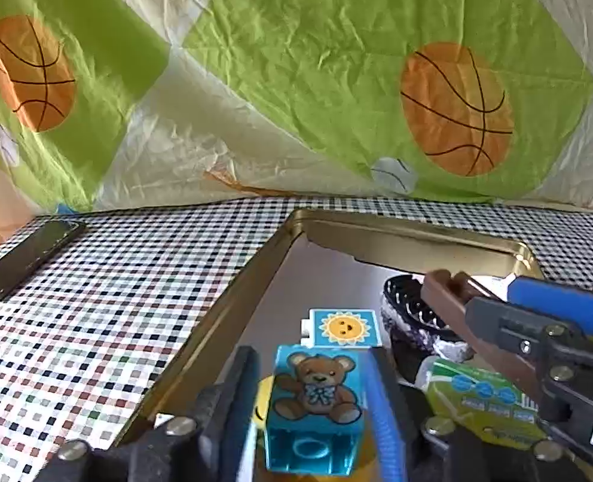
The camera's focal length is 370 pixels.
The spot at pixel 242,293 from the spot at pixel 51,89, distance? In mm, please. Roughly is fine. 360
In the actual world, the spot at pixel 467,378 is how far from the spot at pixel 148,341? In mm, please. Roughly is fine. 203
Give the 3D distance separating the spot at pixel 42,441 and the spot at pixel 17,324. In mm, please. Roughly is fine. 135
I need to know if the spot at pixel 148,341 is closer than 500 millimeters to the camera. Yes.
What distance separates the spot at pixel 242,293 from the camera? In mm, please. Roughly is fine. 227
